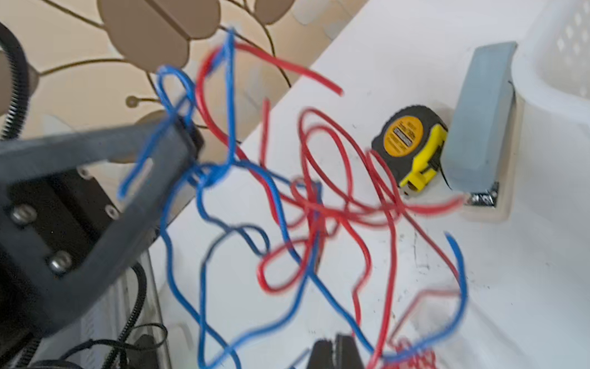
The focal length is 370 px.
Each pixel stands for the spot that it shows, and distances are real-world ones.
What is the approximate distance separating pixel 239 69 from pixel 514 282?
1.569 feet

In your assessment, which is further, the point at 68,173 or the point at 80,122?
the point at 80,122

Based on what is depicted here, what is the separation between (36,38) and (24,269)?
17.13 inches

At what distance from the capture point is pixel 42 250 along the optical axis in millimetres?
150

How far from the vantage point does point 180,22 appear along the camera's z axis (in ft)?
1.73

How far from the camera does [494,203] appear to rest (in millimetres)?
283

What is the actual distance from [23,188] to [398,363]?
0.26 metres

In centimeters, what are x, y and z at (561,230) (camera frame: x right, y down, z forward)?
(19.2, 3.1, 25.5)

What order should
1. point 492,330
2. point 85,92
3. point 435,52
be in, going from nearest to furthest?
point 492,330
point 435,52
point 85,92

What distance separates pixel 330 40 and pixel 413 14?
0.20 metres

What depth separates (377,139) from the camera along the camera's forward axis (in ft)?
1.20

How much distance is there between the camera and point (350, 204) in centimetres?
38.8

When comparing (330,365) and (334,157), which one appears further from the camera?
(334,157)

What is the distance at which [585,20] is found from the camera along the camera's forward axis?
219 millimetres

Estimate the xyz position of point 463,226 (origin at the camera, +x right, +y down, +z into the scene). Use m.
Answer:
(0.141, 0.032, 0.301)

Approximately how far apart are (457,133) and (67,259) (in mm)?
249

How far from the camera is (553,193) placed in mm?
268

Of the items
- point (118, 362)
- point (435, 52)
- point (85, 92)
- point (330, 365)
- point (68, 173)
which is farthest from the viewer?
point (85, 92)

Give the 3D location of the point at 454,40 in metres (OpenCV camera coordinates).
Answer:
(0.186, -0.156, 0.403)

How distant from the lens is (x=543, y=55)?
0.698ft

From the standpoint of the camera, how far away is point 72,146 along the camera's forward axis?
0.475ft

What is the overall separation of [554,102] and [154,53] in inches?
19.71

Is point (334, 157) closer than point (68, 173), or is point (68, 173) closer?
point (68, 173)
